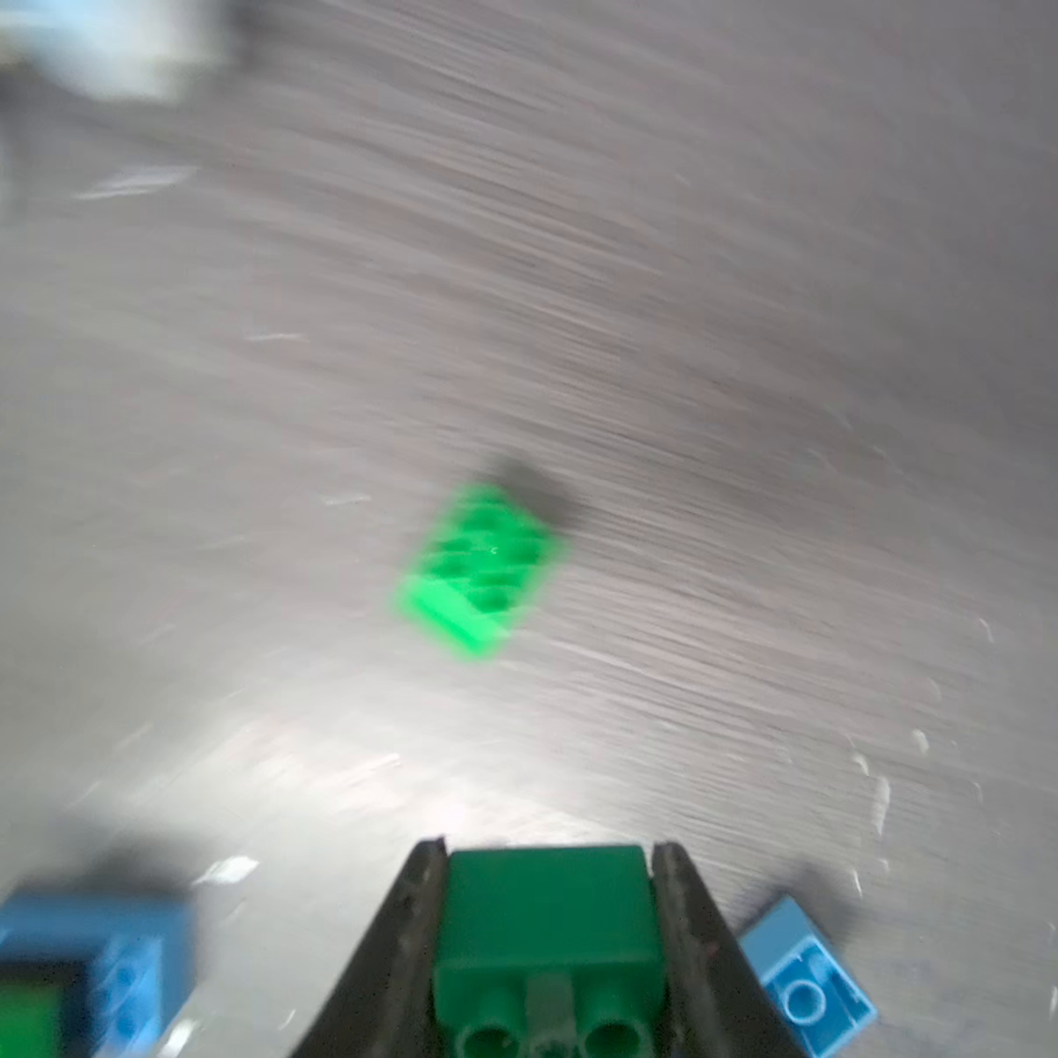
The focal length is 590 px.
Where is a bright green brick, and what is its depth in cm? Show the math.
Location: (479, 567)
Opposite edges: (439, 635), (520, 503)
Span in pixels = √((520 - 439)² + (635 - 503)²) = 155 px
Actual span ≈ 4.5 cm
Distance from the camera = focal length · actual span / span in pixels = 590 · 4.5 / 155 = 17.1 cm
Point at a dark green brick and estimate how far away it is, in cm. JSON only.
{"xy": [547, 926], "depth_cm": 8.1}
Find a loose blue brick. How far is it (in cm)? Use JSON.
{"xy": [804, 974], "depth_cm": 18.7}
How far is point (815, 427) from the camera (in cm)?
19.6
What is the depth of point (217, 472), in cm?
19.6
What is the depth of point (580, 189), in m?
0.191
